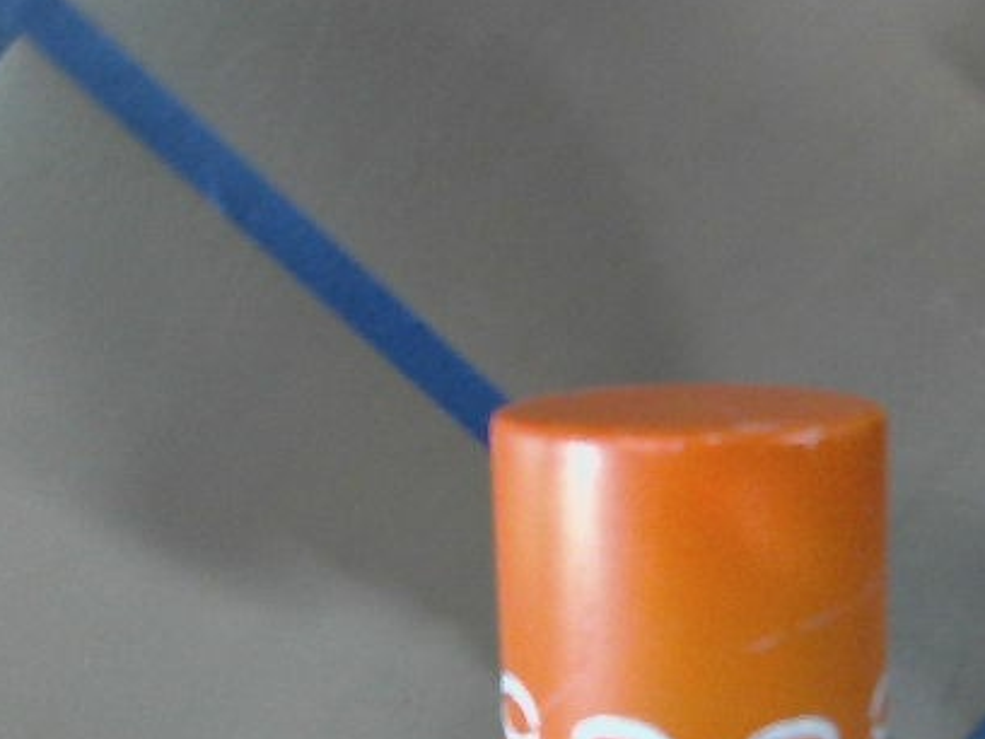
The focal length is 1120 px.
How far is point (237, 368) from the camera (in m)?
0.21
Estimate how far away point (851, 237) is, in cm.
22.2
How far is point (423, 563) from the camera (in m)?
0.22
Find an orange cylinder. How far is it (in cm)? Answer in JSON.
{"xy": [689, 532], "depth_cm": 11.4}
